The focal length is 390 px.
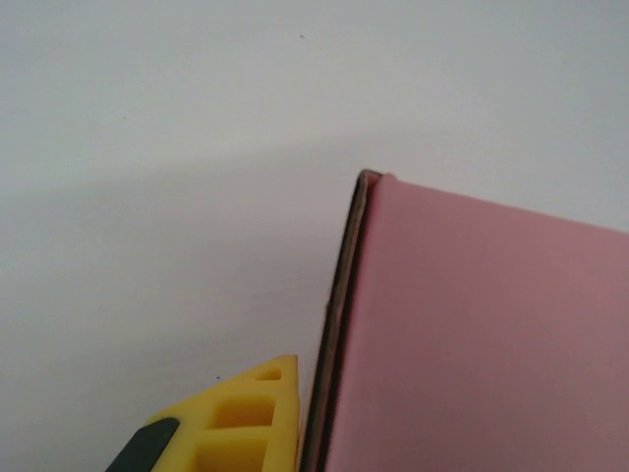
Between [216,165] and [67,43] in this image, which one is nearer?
[216,165]

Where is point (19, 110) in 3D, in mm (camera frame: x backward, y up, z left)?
(-190, 63, 146)

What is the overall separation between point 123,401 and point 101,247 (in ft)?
0.201

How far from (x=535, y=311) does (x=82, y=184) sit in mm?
180

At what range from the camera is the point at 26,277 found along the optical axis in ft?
0.475

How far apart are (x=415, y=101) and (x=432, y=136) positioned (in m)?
0.026

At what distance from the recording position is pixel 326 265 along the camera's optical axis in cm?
15.3

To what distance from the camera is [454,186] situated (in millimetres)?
177

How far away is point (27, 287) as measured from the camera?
14.3cm

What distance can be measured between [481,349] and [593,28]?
306 mm

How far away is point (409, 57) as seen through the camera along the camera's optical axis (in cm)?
22.7

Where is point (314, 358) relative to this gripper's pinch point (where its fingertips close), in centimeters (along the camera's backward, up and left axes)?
(-4.0, -0.8, 0.1)

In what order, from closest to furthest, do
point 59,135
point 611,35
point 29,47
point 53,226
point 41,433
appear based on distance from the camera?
point 41,433
point 53,226
point 59,135
point 29,47
point 611,35

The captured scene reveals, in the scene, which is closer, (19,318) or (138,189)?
(19,318)

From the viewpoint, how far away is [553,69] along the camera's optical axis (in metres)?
0.227

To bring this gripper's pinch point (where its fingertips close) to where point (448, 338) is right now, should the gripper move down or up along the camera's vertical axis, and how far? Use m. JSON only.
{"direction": "up", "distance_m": 0.023}

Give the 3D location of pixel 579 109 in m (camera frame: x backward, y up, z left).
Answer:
(-0.210, 0.069, -0.147)

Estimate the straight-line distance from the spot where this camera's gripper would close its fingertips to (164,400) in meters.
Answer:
0.062

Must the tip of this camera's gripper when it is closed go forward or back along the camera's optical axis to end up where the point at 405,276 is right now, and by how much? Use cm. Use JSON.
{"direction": "back", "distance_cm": 4.5}

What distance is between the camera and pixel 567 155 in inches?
7.50

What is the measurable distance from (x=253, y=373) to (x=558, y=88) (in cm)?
23.5

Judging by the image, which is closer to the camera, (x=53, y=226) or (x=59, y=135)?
(x=53, y=226)

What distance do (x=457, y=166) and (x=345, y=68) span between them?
0.287 ft

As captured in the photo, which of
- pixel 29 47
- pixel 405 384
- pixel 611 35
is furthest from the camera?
pixel 611 35

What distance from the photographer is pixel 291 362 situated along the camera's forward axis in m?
0.087

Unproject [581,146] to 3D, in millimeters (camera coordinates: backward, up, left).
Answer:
(-195, 46, -138)

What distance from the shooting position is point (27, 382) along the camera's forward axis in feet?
0.412
